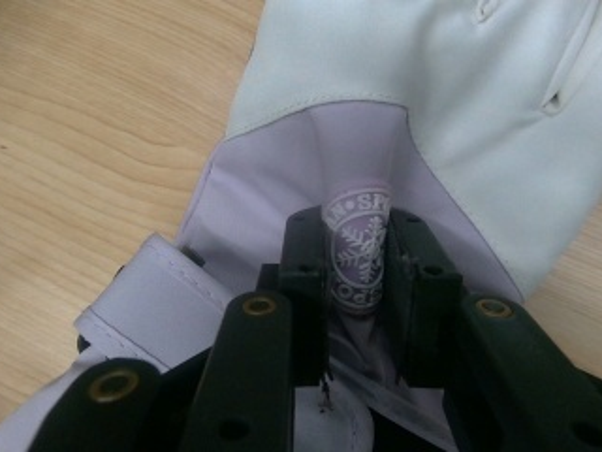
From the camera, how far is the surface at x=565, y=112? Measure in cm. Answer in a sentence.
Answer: In camera coordinates, the surface at x=565, y=112 has a depth of 10.9 cm.
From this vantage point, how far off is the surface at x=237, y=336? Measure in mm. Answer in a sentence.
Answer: The distance from the camera to the surface at x=237, y=336 is 63 mm.
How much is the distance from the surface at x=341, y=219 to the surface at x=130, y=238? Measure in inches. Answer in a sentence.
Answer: A straight line from the surface at x=341, y=219 to the surface at x=130, y=238 would be 4.7 in long.
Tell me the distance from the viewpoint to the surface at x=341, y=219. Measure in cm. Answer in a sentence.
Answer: The camera sees the surface at x=341, y=219 at a depth of 9.2 cm.
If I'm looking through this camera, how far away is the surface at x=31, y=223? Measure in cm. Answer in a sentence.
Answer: The surface at x=31, y=223 is at a depth of 18.6 cm.
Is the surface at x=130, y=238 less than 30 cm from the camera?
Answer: Yes
